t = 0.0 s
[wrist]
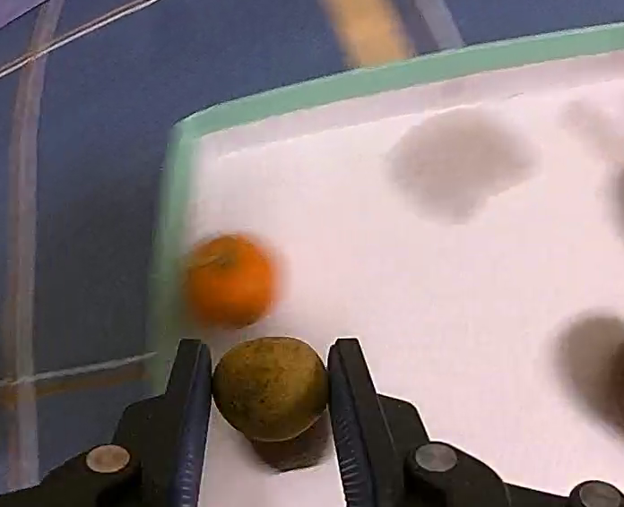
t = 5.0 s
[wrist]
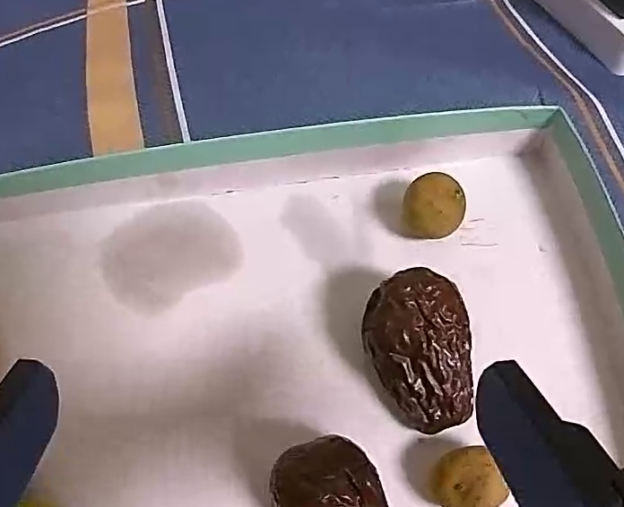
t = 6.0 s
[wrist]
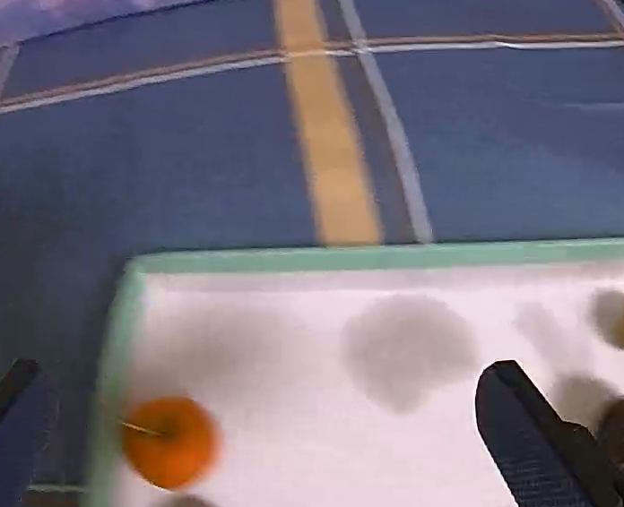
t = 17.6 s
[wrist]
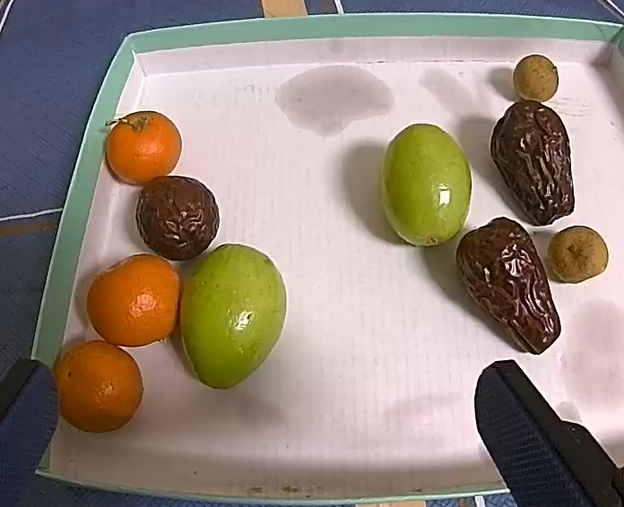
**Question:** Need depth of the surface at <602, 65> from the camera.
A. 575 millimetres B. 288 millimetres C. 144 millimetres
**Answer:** B

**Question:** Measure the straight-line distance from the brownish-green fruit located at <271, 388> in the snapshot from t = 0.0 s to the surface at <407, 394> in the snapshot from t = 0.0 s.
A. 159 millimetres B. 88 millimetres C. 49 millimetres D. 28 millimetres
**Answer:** B

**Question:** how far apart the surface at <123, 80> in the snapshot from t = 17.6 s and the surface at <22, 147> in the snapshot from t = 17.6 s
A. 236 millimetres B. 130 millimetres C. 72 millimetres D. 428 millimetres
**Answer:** C

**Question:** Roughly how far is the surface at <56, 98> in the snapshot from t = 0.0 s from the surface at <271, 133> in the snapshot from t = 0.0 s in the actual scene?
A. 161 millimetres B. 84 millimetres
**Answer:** A

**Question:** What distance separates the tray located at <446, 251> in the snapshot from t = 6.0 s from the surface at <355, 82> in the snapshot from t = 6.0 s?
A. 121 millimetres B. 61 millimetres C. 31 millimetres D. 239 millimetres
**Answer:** A

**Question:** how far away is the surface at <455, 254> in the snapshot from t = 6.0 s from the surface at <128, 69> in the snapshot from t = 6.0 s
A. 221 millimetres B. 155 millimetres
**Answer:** A

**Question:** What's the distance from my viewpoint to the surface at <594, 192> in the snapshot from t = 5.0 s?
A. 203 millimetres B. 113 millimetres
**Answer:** A

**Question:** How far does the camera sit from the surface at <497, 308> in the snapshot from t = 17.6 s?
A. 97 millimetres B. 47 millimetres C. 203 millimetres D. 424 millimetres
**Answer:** C

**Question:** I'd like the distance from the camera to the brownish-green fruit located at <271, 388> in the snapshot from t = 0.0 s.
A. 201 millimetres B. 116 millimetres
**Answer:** B

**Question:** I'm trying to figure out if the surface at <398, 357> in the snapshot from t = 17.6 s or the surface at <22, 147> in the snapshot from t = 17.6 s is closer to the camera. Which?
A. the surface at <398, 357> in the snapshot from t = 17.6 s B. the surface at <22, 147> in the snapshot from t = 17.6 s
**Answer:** A

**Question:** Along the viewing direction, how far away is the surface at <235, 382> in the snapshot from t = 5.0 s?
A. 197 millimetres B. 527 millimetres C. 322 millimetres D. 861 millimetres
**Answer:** A

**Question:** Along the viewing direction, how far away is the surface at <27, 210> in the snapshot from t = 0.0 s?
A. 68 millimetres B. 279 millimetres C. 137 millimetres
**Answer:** B

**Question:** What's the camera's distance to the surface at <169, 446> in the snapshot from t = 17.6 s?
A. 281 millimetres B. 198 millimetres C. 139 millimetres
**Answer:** B

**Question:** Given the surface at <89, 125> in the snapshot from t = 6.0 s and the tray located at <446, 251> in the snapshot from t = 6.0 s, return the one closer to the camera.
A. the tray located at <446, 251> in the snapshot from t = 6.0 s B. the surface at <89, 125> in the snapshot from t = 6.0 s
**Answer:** A

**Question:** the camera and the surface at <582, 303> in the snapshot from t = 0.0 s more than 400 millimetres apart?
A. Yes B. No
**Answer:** B

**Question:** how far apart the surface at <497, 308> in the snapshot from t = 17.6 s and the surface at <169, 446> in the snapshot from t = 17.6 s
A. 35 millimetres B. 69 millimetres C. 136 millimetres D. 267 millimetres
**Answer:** C

